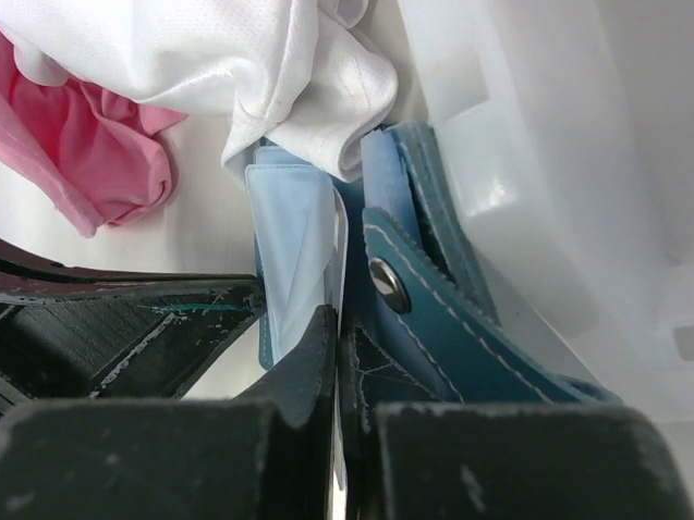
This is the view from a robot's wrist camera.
1. Judge whether pixel x=197, y=387 lies more than 43 centimeters away from the camera.
nope
2. Estimate how far pixel x=394, y=51 lies from pixel x=92, y=283 in the physical scene. In cm, please.
13.0 centimeters
3. How far off is pixel x=23, y=277 from whoever took this picture? In cm, please.
16.0 centimeters
4. How do pixel x=394, y=162 and pixel x=92, y=283 compare, which is closer to the camera?
pixel x=394, y=162
